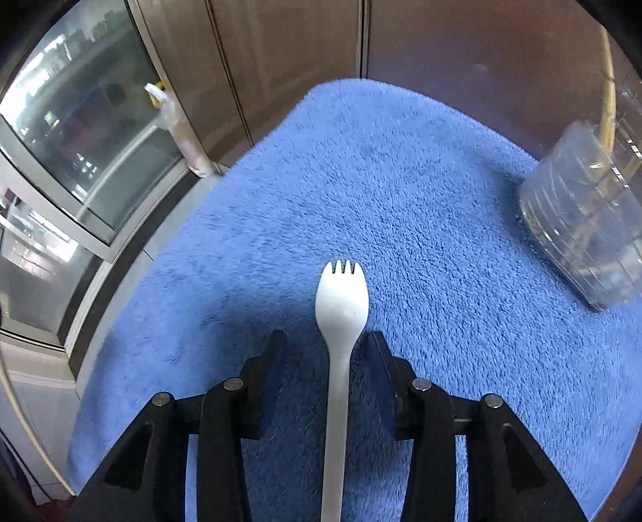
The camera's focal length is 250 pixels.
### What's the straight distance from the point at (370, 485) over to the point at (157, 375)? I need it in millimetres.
roughly 141 millimetres

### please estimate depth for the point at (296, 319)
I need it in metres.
roughly 0.129 metres

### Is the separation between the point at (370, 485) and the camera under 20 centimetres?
yes

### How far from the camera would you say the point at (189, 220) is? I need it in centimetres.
roughly 15.6 centimetres

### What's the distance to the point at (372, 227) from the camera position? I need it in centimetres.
roughly 14.5 centimetres

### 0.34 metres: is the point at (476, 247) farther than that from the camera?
no

